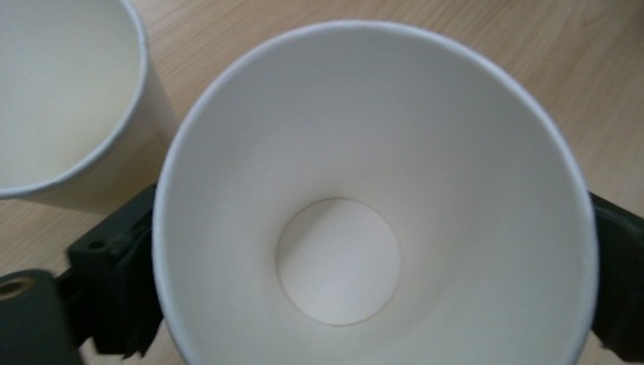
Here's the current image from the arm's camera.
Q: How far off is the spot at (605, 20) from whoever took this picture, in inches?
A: 9.4 inches
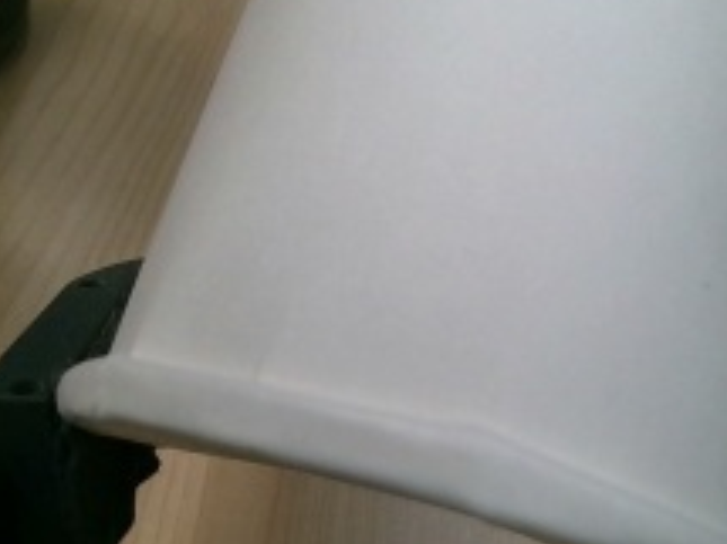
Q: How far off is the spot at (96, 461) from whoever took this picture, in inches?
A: 3.0 inches
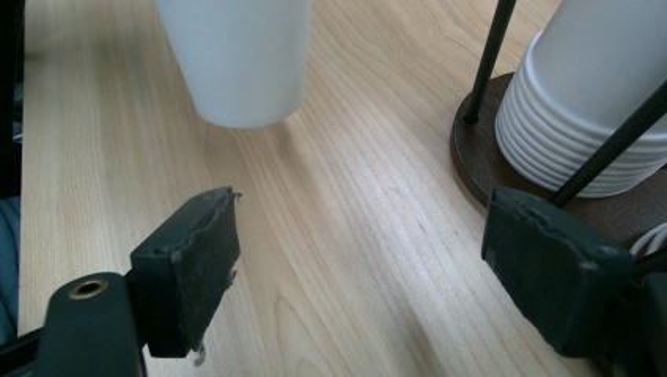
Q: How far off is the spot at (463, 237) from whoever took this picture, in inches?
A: 6.8 inches
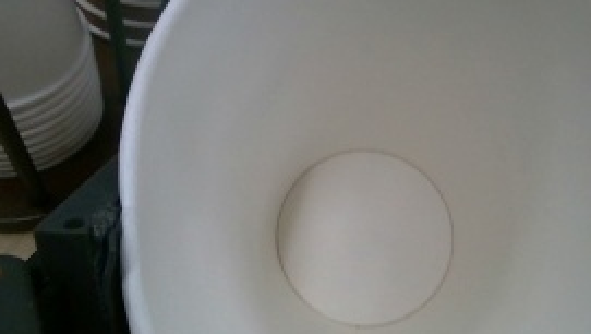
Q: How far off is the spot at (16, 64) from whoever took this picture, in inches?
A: 6.6 inches
